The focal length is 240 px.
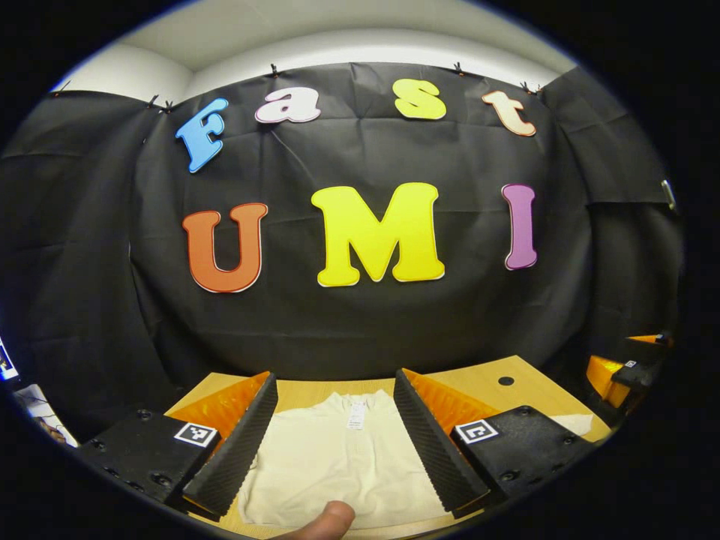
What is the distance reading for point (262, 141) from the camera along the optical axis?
1.989 feet

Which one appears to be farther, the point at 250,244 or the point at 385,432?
the point at 250,244

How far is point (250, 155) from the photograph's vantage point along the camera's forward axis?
2.001 feet

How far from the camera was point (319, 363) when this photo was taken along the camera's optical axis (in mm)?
636

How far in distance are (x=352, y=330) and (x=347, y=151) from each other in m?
0.566

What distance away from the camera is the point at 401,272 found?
0.607 metres

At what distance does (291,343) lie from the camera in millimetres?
627

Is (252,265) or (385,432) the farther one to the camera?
(252,265)

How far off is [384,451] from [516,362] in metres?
0.537

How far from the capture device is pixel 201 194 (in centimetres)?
61.3

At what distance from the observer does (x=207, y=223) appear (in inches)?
24.17

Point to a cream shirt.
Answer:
(340,465)

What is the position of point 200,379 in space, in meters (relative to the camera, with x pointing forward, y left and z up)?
(0.665, 0.587, -0.467)

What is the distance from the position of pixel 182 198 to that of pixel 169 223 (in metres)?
0.106

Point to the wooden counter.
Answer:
(520, 390)

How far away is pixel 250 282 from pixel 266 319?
0.127 meters

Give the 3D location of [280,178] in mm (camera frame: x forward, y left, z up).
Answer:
(614, 223, 298)

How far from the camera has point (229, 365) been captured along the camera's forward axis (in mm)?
650
